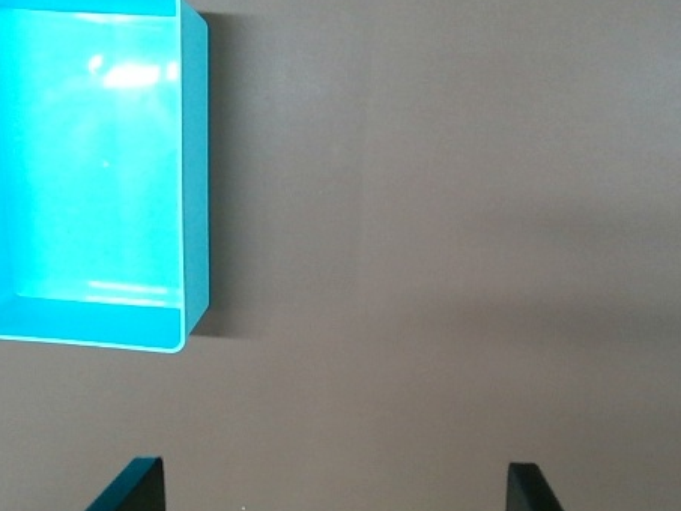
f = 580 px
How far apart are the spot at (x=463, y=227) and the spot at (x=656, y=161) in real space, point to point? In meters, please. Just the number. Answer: 0.202
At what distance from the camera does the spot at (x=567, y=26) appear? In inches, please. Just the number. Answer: 21.8
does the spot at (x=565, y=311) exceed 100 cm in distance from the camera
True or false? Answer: false
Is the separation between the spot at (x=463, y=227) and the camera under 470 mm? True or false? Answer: false
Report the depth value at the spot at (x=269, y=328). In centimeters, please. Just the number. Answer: 63.9
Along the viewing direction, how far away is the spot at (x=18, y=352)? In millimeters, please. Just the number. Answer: 673
